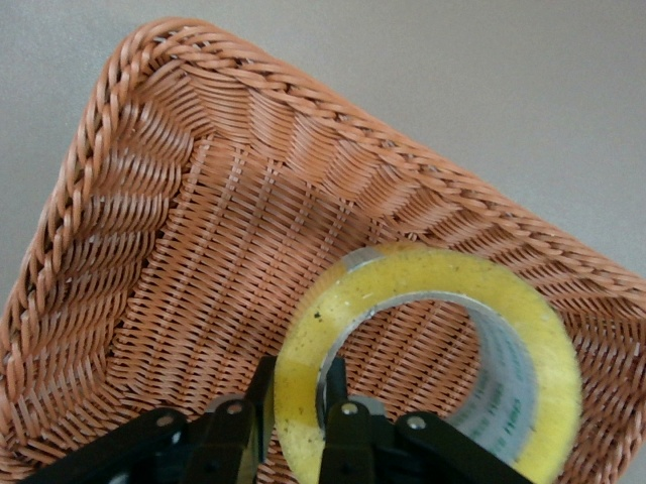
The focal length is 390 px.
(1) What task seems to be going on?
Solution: Moving a tape roll into or out of a basket
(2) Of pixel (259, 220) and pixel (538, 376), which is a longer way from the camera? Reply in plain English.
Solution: I'd go with pixel (259, 220).
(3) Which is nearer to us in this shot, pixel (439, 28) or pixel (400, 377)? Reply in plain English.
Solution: Looks like pixel (439, 28).
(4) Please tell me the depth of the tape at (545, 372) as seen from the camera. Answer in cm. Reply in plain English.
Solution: Depth: 14.1 cm.
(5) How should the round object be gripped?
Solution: Pinch its ring wall firmly, with one finger inside the hole and one outside.
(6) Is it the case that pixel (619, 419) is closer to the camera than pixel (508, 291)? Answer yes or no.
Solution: no
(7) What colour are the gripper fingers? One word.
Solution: Black
